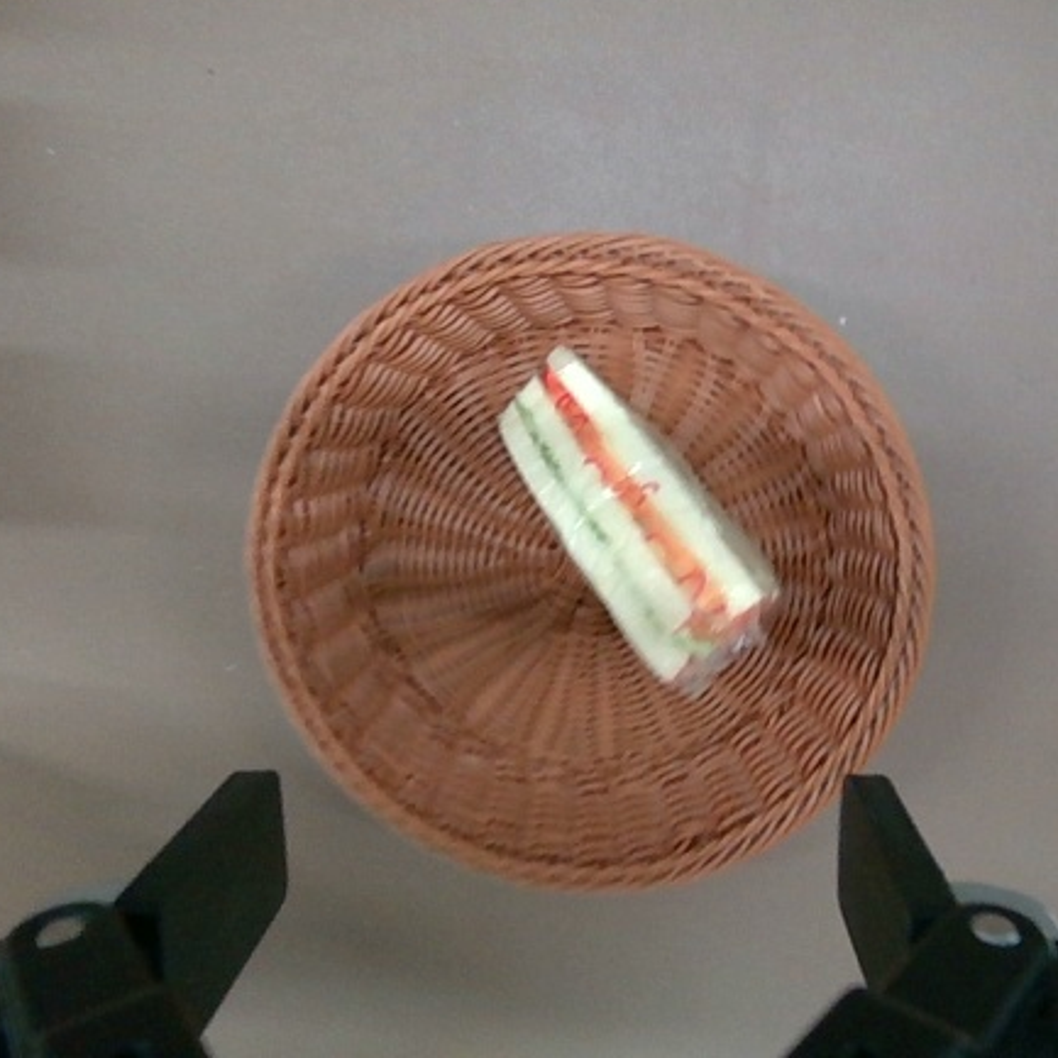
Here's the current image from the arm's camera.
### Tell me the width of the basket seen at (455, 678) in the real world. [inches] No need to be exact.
around 11 inches

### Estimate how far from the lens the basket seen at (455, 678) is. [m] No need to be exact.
around 0.46 metres

